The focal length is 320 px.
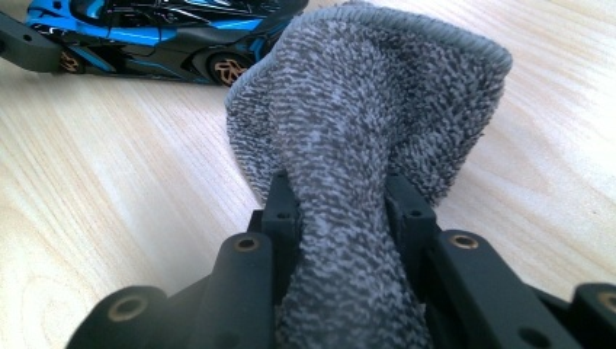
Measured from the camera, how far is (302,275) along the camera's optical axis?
2.74 inches

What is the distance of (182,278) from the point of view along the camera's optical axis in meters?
0.113

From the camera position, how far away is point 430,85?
0.088 m

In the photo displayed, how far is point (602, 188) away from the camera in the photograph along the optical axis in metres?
0.122

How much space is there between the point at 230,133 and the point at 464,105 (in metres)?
0.078

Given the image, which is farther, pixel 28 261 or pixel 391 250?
pixel 28 261

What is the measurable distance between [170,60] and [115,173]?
0.184 feet

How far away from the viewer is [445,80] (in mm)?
86

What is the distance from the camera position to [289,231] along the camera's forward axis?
2.81 inches

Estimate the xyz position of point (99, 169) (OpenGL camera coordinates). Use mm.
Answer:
(-90, 2, -135)

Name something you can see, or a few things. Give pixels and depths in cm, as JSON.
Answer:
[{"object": "grey terry cloth", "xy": [363, 109], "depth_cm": 8.5}]

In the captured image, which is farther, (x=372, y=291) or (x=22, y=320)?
(x=22, y=320)

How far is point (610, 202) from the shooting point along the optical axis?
0.119 m

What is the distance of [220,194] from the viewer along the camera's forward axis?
127 millimetres

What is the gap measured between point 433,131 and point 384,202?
2.9 cm

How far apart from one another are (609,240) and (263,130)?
129mm

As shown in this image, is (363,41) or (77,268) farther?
(77,268)

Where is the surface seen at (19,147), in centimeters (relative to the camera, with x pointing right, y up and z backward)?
(-13.1, 1.2, -14.3)
